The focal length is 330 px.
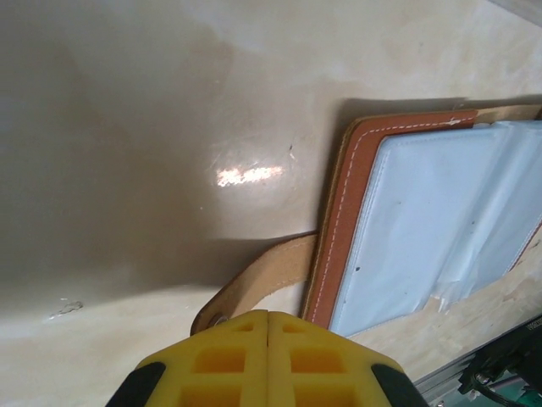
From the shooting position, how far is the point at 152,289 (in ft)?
0.318

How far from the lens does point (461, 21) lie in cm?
9.7

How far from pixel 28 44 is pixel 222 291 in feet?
0.255

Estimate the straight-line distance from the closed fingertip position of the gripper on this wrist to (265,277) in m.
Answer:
0.022

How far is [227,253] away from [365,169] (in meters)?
0.049

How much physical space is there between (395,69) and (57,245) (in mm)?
100

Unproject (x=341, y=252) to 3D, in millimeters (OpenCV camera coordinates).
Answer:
(27, 16, 116)

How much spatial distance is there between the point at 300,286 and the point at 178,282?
4.8 centimetres

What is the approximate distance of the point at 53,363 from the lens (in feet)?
0.310

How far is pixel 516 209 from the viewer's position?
6.18 inches

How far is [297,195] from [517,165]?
97mm

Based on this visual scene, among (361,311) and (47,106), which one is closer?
(47,106)

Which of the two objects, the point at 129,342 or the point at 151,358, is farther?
the point at 129,342

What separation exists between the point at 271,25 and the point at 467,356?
0.361 meters

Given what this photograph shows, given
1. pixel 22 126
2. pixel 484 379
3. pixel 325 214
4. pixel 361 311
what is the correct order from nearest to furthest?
pixel 22 126, pixel 325 214, pixel 361 311, pixel 484 379

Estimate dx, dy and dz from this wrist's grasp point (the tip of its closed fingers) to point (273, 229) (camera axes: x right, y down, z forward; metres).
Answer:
(0.002, -0.027, 0.012)

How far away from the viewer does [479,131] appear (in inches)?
4.45

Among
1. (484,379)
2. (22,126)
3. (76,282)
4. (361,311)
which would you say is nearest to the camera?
(22,126)

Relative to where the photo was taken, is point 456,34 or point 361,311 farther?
point 361,311

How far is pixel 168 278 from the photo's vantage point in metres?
0.097

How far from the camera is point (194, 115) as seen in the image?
0.249ft

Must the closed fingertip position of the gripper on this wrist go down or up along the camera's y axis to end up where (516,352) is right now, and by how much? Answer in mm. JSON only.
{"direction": "down", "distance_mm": 125}

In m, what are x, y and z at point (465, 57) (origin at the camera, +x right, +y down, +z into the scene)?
(0.064, -0.048, 0.105)

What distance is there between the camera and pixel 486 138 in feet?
0.380

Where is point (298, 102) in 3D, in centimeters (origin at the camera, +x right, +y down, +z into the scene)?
(0.9, -2.7, 8.6)

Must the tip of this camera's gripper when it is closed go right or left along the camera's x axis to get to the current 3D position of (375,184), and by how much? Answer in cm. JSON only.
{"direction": "right", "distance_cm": 3.4}

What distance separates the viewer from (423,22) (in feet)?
0.298
